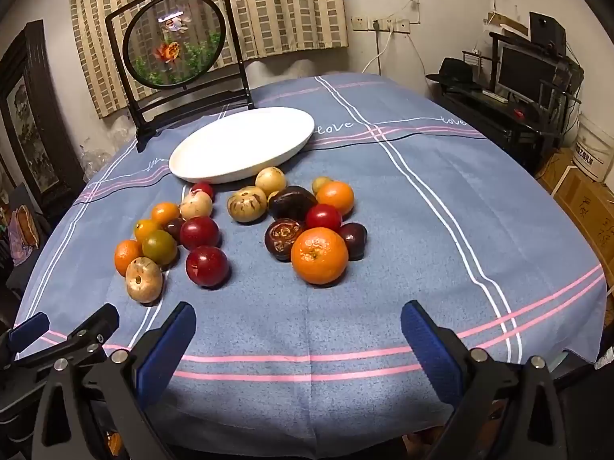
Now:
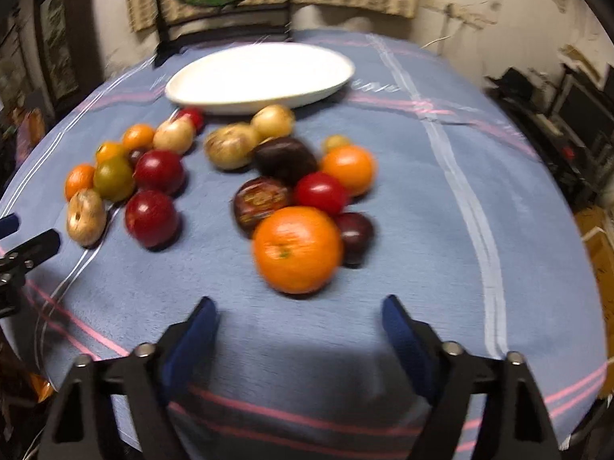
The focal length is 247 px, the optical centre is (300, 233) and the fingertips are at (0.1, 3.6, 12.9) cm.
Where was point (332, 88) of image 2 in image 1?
[304, 140]
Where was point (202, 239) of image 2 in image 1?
[250, 271]
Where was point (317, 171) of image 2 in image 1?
[317, 204]
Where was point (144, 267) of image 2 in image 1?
[214, 299]
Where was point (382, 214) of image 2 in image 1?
[368, 220]
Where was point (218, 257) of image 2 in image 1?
[266, 278]
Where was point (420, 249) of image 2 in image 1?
[401, 233]
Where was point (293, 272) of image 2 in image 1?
[324, 264]
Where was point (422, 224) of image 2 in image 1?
[397, 218]
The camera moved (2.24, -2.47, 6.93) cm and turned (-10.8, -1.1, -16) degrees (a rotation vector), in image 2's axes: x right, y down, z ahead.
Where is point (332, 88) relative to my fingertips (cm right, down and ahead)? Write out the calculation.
Match in image 1: (304, 140)
Lens distortion: too large to triangulate
Estimated depth ≈ 23.6 cm
Right of the camera ≈ 3.5 cm
Down from the camera ≈ -16.0 cm
Offset = (right, down, depth) - fingertips = (3.5, -16.0, 23.6) - (0.1, 3.6, 12.9) = (3.4, -19.6, 10.7) cm
Is that point where the fingertips would close? no
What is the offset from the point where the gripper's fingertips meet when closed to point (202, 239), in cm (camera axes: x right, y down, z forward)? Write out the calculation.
Match in image 1: (250, 271)
Lens distortion: too large to triangulate
Estimated depth ≈ 15.7 cm
Right of the camera ≈ -6.6 cm
Down from the camera ≈ 0.4 cm
Offset = (right, down, depth) - fingertips = (-6.6, 0.4, 15.7) - (0.1, 3.6, 12.9) = (-6.7, -3.2, 2.8) cm
Is that point where the fingertips would close? no
